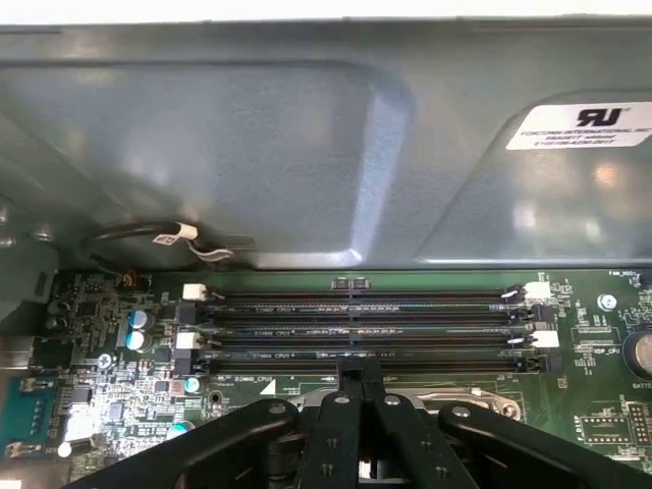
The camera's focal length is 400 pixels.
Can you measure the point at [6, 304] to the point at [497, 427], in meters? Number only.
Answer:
0.156
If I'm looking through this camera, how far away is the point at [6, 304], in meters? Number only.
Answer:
0.133
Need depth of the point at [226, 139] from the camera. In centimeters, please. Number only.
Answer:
9.5
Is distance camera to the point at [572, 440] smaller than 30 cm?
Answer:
yes
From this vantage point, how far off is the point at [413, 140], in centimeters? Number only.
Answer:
9.0
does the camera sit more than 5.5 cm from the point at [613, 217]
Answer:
yes
